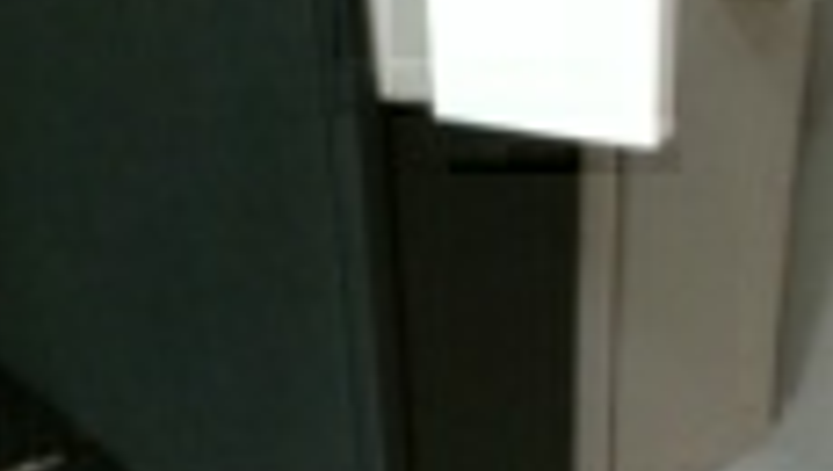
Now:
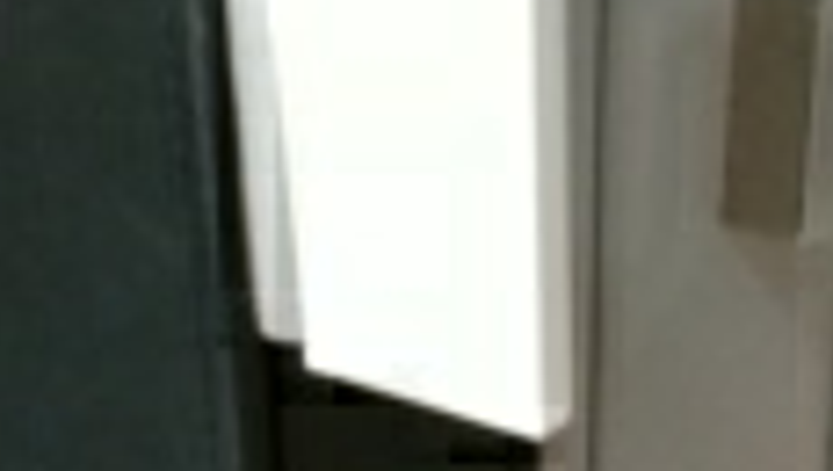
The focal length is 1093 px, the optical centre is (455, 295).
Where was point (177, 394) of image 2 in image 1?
[295, 160]
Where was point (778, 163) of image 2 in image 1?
out of view
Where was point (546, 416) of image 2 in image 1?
[659, 128]
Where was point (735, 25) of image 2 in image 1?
out of view
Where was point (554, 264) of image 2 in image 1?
[663, 2]
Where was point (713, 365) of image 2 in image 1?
[712, 121]
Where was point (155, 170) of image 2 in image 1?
out of view
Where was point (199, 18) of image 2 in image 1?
out of view
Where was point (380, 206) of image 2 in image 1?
out of view
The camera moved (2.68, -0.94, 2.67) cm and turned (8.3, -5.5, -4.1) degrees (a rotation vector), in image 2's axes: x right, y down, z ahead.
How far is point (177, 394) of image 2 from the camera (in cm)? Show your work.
Match in image 1: (295, 160)
Lens distortion: small
With the camera's turn undone = (295, 160) rotated by (-8.3, 5.5, 4.1) degrees = (406, 312)
Disparity in x = 406 - 177 = 229 px
Pixels from centre = 406 - 455 = -49 px
Depth = (focal length × move right - pixels from centre × move ahead) / disparity = (1093 × 2.68 - (-49) × 2.67) / 229 = (2929.24 - (-130.83)) / 229 = 3060.07 / 229 = 13.4 cm
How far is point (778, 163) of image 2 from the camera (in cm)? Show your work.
Match in image 1: out of view, so can't triangulate
Estimated depth ≈ 15.0 cm
